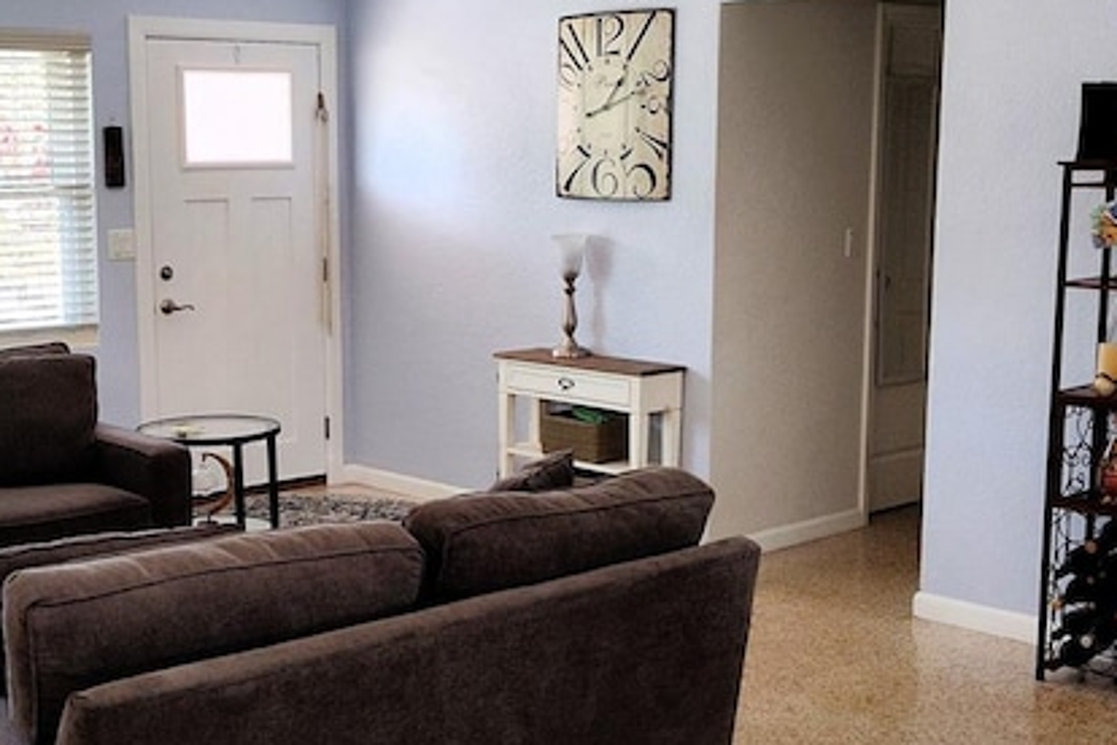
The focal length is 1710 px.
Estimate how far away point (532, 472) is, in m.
3.361
